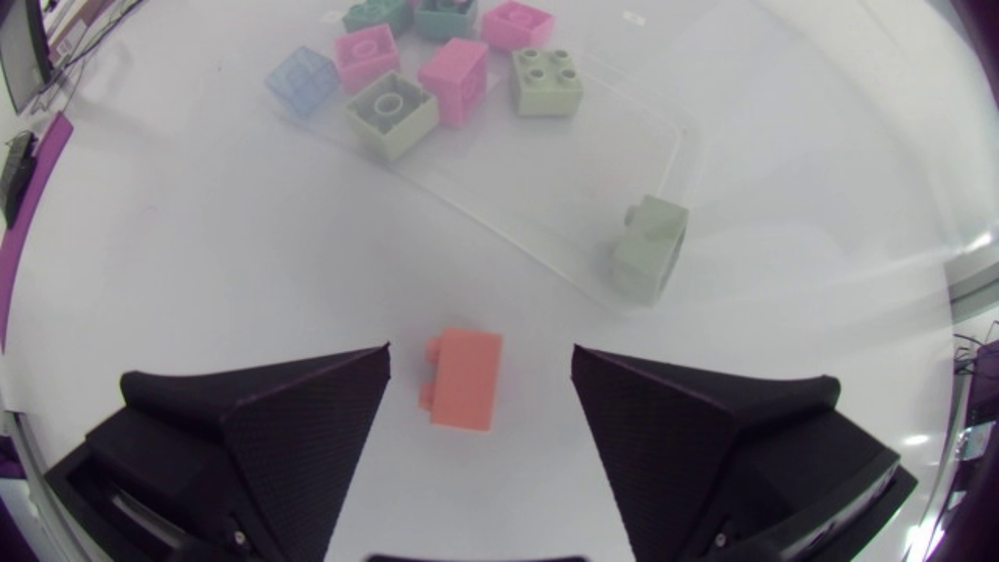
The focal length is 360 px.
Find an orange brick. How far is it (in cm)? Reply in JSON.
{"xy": [465, 380], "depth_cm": 10.4}
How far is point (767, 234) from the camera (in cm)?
16.1
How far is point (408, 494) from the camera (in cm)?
11.8
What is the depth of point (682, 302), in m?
0.15
